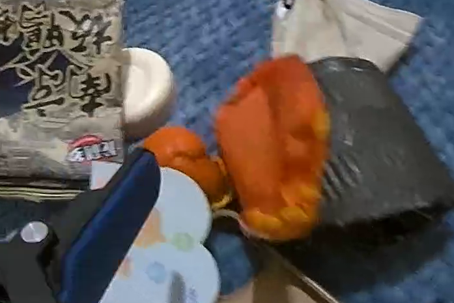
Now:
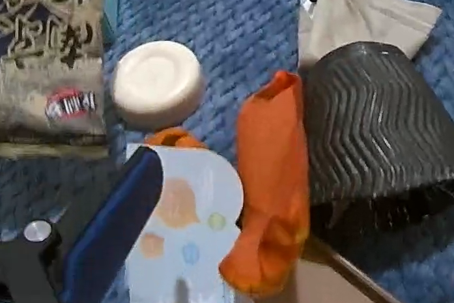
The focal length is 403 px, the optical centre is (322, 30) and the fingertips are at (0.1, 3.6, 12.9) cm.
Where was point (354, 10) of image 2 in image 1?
[329, 17]
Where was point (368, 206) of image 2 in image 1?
[338, 230]
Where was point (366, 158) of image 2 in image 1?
[333, 184]
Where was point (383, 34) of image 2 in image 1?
[360, 43]
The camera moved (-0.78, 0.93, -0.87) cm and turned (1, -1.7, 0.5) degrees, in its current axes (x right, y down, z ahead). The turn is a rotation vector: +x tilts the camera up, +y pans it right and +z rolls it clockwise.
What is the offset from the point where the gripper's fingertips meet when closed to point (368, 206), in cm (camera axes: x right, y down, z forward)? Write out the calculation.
Same point in image 1: (338, 230)
Lens distortion: too large to triangulate
Estimated depth ≈ 17.1 cm
Right of the camera ≈ 2.1 cm
Down from the camera ≈ 8.1 cm
Offset = (right, down, depth) - fingertips = (2.1, 8.1, 17.1) - (0.1, 3.6, 12.9) = (2.0, 4.5, 4.2) cm
Is that point where the fingertips would close? no
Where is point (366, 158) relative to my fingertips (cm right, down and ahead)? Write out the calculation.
Same point in image 1: (333, 184)
Lens distortion: too large to triangulate
Estimated depth ≈ 14.3 cm
Right of the camera ≈ 1.6 cm
Down from the camera ≈ 4.8 cm
Offset = (right, down, depth) - fingertips = (1.6, 4.8, 14.3) - (0.1, 3.6, 12.9) = (1.5, 1.2, 1.4) cm
Is that point where the fingertips would close? maybe
